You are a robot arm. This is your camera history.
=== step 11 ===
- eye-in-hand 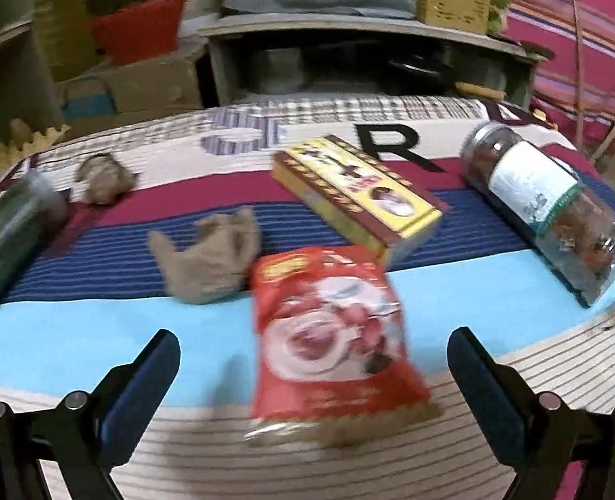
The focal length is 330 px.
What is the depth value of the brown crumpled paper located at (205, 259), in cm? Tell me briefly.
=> About 15.1cm.
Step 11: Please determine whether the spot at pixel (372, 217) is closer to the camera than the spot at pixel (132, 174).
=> Yes
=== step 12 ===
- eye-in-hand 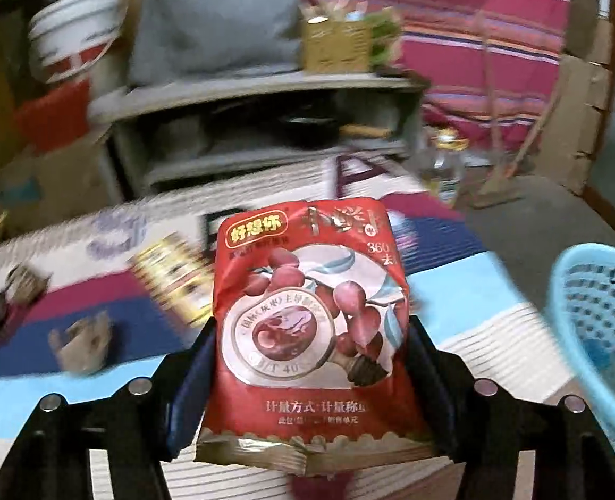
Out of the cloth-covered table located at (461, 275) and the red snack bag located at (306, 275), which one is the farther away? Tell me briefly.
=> The cloth-covered table, it's more distant.
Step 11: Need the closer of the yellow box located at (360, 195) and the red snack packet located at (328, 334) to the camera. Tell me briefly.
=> The red snack packet is closer to the camera.
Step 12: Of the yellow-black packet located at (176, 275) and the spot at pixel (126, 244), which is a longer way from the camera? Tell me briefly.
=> The spot at pixel (126, 244) is more distant.
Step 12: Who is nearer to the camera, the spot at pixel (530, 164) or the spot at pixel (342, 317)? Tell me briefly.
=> The spot at pixel (342, 317) is closer to the camera.
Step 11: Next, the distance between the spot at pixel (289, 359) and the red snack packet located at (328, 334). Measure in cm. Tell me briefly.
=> Best guess: 2.1cm.
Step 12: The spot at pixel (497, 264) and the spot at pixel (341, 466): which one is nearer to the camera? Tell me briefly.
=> The spot at pixel (341, 466), I think.
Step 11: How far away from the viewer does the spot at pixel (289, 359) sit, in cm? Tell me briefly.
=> 13.7cm or so.
